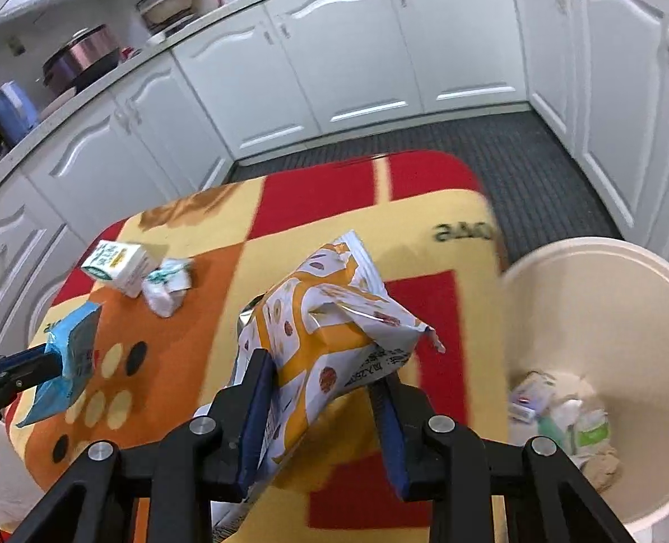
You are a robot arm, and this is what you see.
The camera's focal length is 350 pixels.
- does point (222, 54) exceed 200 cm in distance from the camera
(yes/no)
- no
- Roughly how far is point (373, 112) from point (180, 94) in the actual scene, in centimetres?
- 81.3 cm
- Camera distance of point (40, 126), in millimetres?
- 594 mm
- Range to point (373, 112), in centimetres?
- 132.8 cm
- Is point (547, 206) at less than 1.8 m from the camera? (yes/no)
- yes
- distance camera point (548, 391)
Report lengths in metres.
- 0.376 m
